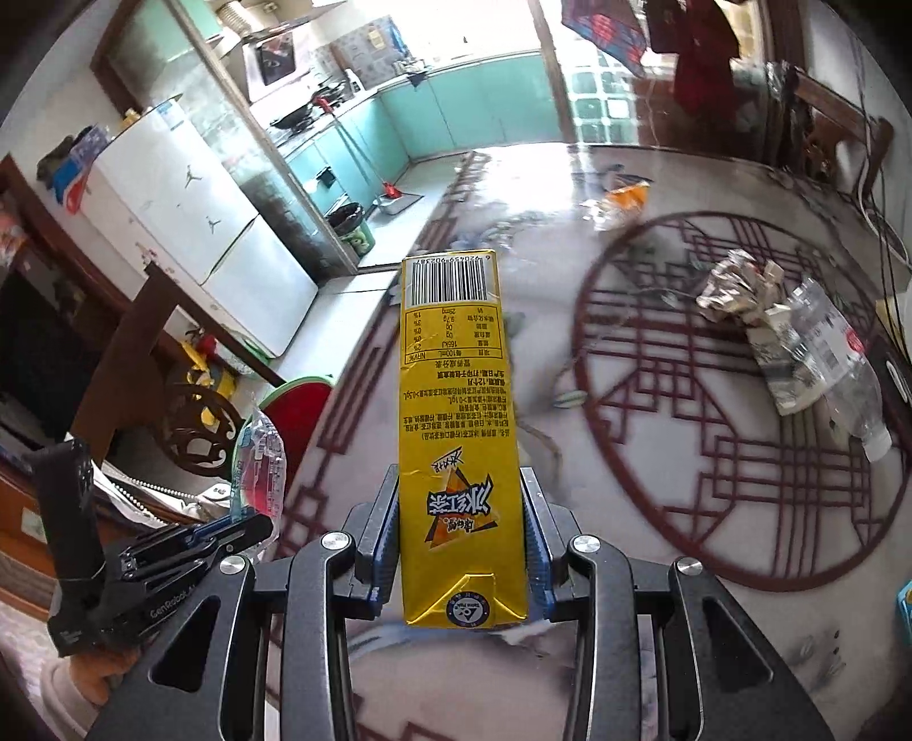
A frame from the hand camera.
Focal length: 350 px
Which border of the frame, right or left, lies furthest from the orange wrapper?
Left
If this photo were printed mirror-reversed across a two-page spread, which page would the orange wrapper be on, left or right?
Left
